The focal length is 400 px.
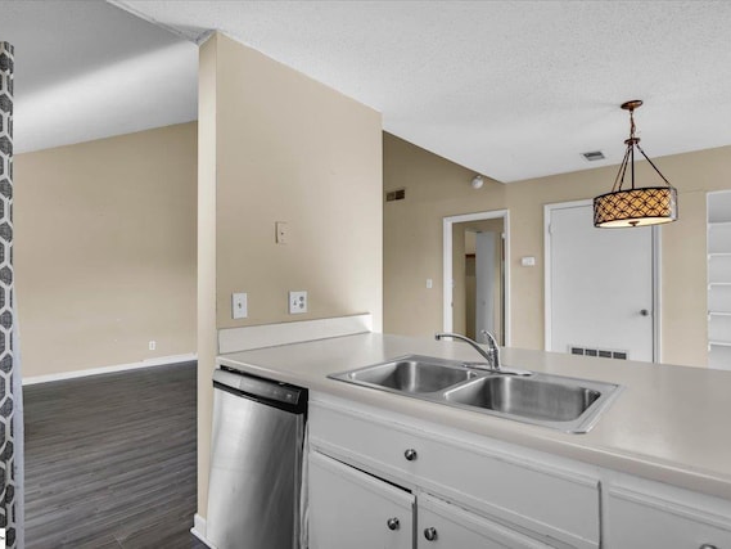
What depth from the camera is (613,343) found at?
13.1ft

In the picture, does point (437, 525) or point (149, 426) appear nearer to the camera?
point (437, 525)

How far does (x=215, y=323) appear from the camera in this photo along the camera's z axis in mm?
1752

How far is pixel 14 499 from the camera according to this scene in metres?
1.41

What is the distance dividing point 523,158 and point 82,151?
16.5 ft

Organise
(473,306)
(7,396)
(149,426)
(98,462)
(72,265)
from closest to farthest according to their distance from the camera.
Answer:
(7,396), (98,462), (149,426), (72,265), (473,306)

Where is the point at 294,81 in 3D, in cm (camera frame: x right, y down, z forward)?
(-38, -103, 211)

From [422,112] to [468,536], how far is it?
7.95ft

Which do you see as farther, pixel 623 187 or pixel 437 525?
pixel 623 187

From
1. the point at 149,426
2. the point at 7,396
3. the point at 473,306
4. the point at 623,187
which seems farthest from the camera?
the point at 473,306

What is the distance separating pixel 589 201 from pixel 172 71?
389 centimetres

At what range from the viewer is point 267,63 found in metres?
1.98

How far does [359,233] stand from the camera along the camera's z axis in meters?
2.51

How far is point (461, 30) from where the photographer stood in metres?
1.78

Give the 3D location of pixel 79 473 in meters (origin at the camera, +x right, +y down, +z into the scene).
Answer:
(-1.78, 1.24, 2.42)

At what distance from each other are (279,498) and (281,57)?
6.48ft

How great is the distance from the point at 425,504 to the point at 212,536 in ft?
3.72

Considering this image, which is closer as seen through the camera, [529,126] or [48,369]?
[529,126]

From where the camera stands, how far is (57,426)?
319 centimetres

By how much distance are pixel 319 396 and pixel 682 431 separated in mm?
1005

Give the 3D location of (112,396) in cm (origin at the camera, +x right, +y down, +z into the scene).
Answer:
(-262, 126, 403)

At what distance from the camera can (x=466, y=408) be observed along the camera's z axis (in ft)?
3.58

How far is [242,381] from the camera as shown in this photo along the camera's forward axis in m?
1.56
